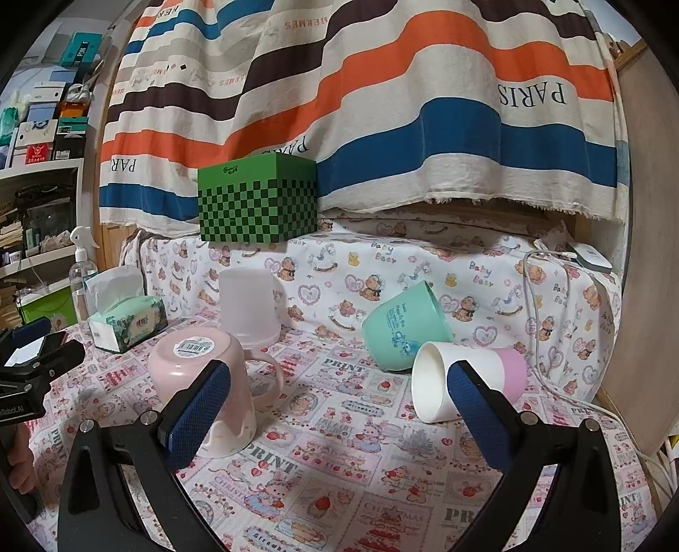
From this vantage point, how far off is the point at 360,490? 0.153 meters
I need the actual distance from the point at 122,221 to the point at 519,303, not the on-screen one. 0.862 meters
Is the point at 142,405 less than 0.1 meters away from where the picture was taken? No
